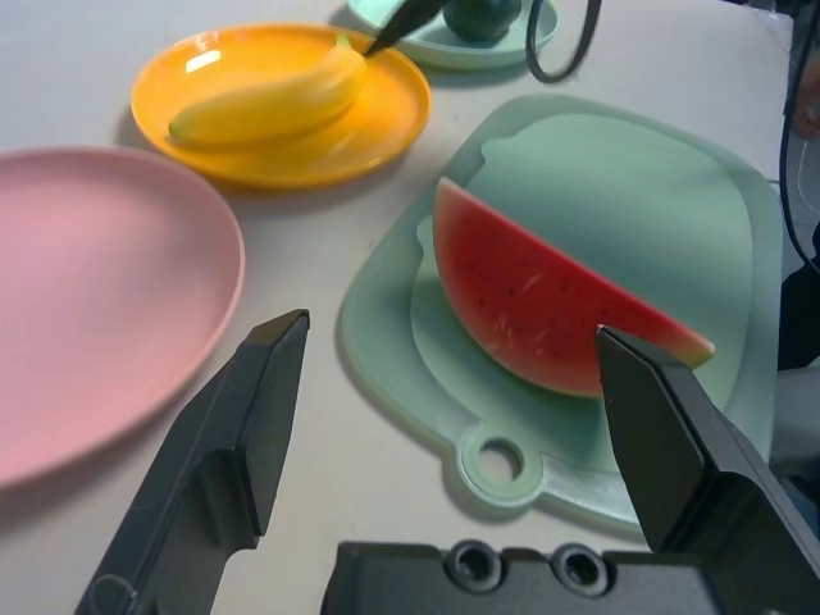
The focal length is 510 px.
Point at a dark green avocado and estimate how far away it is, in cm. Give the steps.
Location: (479, 22)
Endpoints: (446, 22), (511, 22)
Size in the image = 511 - 446 = 65 px
True size ≈ 5.5 cm
Depth = focal length · true size / size in the image = 510 · 5.5 / 65 = 43.2 cm
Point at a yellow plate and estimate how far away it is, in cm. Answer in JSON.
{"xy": [206, 64], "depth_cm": 36.6}
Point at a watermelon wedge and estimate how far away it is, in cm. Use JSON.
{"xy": [531, 304], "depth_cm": 19.5}
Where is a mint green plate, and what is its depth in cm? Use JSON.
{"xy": [468, 58], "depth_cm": 40.5}
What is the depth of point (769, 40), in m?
0.508
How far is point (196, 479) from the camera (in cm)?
7.5
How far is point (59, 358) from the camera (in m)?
0.209
